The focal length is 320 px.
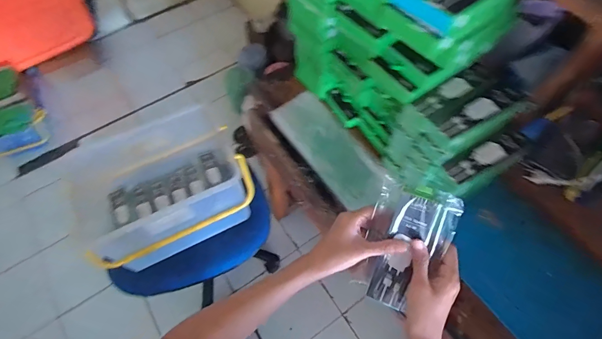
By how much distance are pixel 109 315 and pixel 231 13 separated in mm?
1638

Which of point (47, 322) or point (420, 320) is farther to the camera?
point (47, 322)

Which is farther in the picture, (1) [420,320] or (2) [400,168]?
(2) [400,168]

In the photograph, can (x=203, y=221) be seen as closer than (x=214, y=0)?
Yes

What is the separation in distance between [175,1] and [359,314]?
6.222ft

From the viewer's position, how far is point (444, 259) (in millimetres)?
386

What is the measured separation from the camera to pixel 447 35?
1.307 feet

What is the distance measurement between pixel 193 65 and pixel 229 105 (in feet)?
1.458

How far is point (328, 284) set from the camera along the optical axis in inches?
48.69

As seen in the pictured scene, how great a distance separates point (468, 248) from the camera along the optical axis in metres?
0.593

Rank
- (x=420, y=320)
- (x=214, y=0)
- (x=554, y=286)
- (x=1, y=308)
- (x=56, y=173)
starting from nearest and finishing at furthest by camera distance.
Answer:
(x=420, y=320) → (x=554, y=286) → (x=1, y=308) → (x=56, y=173) → (x=214, y=0)

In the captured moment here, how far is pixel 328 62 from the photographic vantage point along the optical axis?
604mm

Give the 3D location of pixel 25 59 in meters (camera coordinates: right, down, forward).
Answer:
(-1.244, -0.498, 1.435)

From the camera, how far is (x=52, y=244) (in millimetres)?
1208

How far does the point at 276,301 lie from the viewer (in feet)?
1.292

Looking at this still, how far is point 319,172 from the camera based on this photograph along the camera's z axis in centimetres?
63.6

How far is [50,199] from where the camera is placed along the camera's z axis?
1.264 meters

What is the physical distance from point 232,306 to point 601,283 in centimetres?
57.6

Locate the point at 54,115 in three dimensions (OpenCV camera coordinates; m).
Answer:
(-1.138, -0.250, 1.468)

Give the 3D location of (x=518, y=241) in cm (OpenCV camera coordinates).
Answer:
(39.1, 12.9, 59.3)

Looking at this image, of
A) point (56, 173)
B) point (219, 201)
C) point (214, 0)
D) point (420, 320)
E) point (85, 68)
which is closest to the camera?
point (420, 320)

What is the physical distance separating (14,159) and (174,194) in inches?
38.58

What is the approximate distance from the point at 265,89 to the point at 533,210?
0.575 metres
